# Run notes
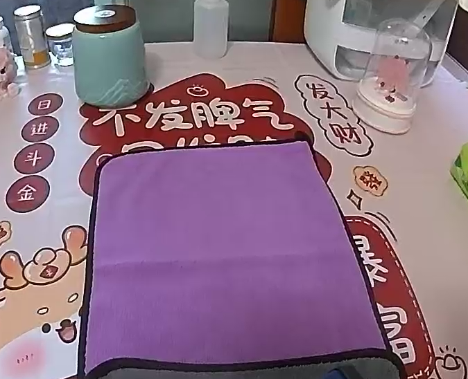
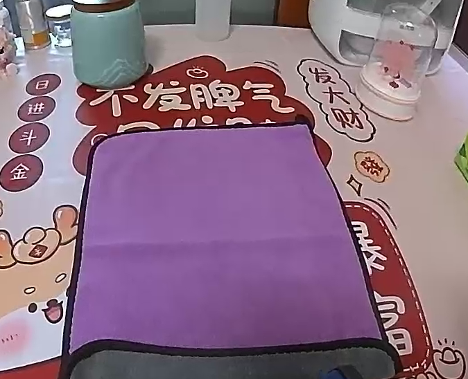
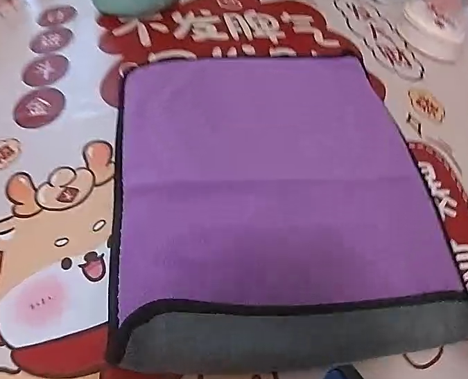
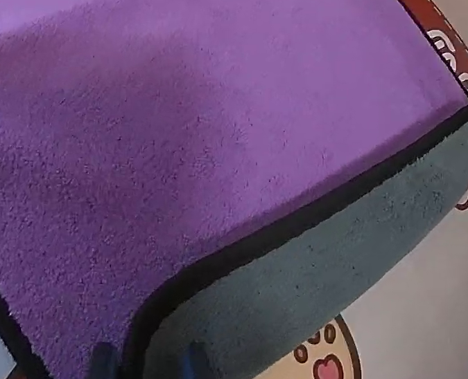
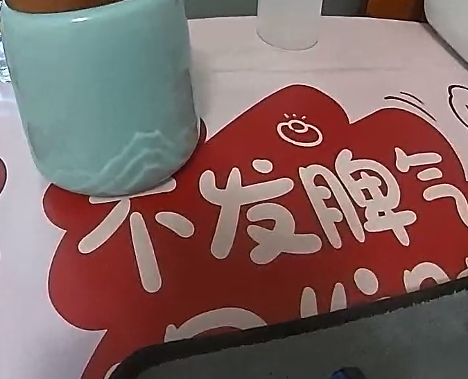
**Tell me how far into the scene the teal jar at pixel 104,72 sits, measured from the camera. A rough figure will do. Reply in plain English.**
The teal jar at pixel 104,72 sits 194 millimetres from the camera.

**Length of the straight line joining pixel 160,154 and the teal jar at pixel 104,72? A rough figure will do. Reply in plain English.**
The distance separating pixel 160,154 and the teal jar at pixel 104,72 is roughly 61 millimetres.

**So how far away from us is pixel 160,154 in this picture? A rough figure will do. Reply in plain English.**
Measured from the camera, pixel 160,154 is 238 millimetres away.

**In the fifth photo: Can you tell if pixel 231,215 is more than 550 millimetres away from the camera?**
No.

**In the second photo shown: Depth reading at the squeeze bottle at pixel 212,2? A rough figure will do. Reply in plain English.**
The camera is separated from the squeeze bottle at pixel 212,2 by 695 millimetres.

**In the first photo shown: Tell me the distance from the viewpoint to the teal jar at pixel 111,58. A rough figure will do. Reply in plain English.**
The range from the camera to the teal jar at pixel 111,58 is 556 millimetres.

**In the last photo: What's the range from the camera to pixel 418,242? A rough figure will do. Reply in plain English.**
Pixel 418,242 has a depth from the camera of 256 millimetres.

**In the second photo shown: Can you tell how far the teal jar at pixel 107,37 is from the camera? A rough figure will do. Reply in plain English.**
The camera is separated from the teal jar at pixel 107,37 by 542 millimetres.

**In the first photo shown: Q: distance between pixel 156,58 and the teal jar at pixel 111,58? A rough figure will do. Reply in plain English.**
The direct distance between pixel 156,58 and the teal jar at pixel 111,58 works out to 201 millimetres.

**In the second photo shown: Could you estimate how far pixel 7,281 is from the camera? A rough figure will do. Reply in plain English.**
Pixel 7,281 lies at roughly 362 millimetres from the camera.

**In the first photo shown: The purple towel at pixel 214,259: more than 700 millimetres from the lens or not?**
No.

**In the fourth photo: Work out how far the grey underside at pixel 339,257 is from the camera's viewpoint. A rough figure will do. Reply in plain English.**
The z-distance from the camera to the grey underside at pixel 339,257 is 164 millimetres.

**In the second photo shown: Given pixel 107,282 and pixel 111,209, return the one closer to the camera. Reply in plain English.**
Between pixel 107,282 and pixel 111,209, the one closer to the camera is pixel 107,282.

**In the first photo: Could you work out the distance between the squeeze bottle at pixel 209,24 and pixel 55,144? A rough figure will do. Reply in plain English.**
The actual distance between the squeeze bottle at pixel 209,24 and pixel 55,144 is close to 352 millimetres.

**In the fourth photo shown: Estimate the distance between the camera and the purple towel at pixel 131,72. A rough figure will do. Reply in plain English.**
Relative to the camera, the purple towel at pixel 131,72 sits at a depth of 161 millimetres.

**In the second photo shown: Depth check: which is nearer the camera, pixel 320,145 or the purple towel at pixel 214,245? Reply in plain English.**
Pixel 320,145 and the purple towel at pixel 214,245 differ in depth, and the closer of them is the purple towel at pixel 214,245.

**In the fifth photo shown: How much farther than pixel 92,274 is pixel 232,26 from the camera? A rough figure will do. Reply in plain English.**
Relative to the camera, pixel 232,26 is deeper than pixel 92,274 by 201 millimetres.

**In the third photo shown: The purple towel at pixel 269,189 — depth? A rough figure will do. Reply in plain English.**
The distance from the camera to the purple towel at pixel 269,189 comes out to 358 millimetres.

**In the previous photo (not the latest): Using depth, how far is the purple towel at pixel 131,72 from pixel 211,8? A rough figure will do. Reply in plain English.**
Going straight from the purple towel at pixel 131,72 to pixel 211,8 covers 57 millimetres.

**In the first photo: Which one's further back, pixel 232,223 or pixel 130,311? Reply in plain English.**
From the camera's viewpoint, the farther of pixel 232,223 and pixel 130,311 is pixel 232,223.

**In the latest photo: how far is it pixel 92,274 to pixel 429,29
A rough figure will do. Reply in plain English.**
The segment joining pixel 92,274 and pixel 429,29 has a length of 492 millimetres.

